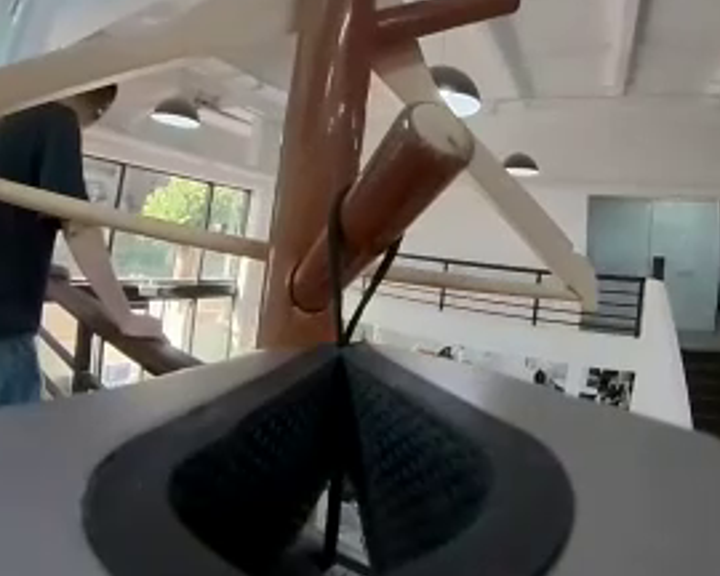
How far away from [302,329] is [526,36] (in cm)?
481.5

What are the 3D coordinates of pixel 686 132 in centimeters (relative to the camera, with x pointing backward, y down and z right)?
(-441.8, -177.4, 454.9)

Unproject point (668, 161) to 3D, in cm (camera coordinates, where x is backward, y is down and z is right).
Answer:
(-464.3, -142.8, 428.1)

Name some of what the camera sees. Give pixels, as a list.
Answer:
- slanted peg (404, 185)
- thin black strap (348, 329)
- pale wooden hanger (102, 68)

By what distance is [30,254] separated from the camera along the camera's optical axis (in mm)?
963

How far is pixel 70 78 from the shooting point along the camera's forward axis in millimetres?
132

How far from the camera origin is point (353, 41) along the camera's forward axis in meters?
0.13

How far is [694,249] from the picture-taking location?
494.3cm

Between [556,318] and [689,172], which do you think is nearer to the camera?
[689,172]

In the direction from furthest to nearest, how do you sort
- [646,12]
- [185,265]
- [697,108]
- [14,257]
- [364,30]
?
[185,265]
[697,108]
[646,12]
[14,257]
[364,30]

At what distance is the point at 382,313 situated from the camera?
694.1cm

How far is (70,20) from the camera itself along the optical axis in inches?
56.03

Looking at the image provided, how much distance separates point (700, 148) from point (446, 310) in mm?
4474

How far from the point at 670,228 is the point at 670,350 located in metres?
2.42

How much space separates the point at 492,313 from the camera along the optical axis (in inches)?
249.88

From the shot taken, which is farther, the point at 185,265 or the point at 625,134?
the point at 185,265

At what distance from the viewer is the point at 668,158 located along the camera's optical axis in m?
4.63

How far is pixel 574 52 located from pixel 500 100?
57.69 inches
